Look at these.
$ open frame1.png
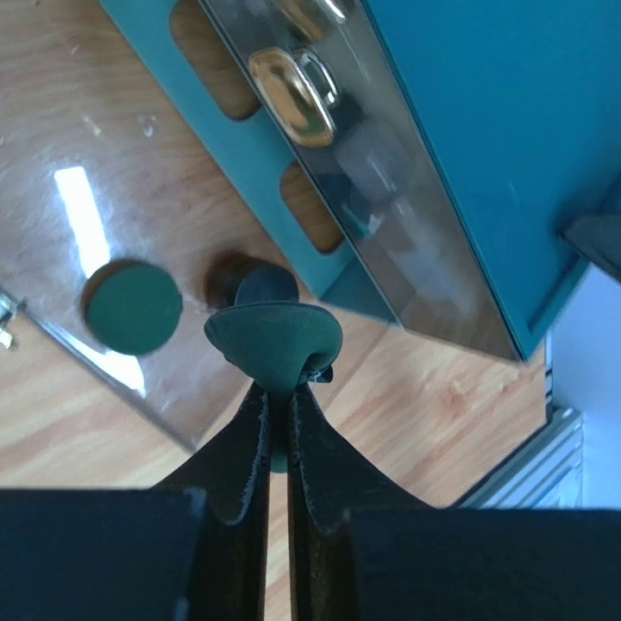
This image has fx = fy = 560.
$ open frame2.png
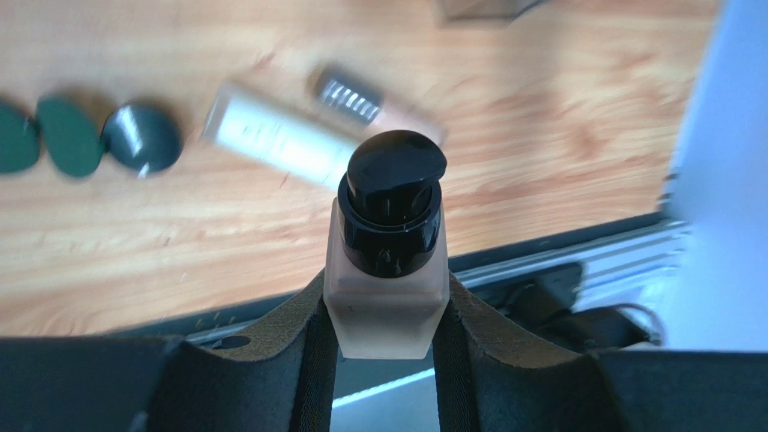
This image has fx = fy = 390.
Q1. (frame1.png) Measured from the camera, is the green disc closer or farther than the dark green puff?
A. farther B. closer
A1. A

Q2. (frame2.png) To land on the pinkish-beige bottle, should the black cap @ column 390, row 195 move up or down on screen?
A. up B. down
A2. B

